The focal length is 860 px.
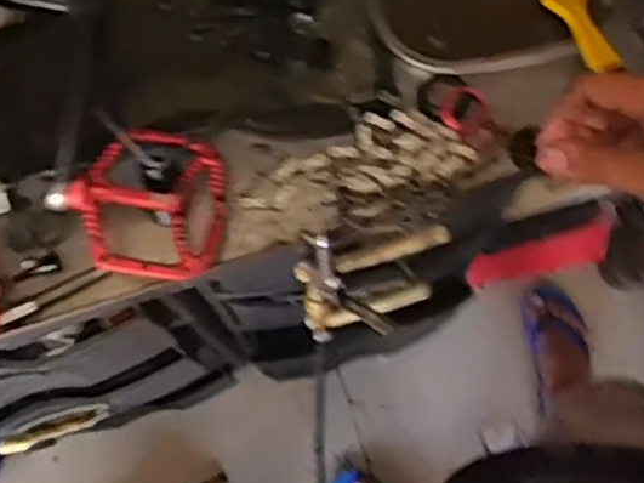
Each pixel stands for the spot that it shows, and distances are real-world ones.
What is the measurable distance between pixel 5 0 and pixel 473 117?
15.87 inches

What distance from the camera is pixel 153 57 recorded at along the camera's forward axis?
0.699m

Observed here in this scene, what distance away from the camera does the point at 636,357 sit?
1.483 meters

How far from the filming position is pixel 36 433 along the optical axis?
3.129 feet

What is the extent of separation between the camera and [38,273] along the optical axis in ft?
2.223

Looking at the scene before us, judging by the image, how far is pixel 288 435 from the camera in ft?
4.806

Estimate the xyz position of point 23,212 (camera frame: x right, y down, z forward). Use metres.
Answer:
(-0.225, -0.024, 0.656)

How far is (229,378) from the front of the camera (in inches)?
58.32

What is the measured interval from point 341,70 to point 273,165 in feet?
0.321

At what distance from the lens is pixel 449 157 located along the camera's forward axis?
68.8cm

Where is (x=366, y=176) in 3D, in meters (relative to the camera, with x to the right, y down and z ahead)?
(0.035, -0.053, 0.684)

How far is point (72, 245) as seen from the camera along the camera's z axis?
0.674 m

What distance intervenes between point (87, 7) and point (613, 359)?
43.16 inches

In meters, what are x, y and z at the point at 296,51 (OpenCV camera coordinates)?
(-0.022, -0.161, 0.711)

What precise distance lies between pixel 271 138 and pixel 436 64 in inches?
5.90

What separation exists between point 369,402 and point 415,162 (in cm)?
85.5

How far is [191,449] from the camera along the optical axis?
1.456m

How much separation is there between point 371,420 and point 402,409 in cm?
5.3
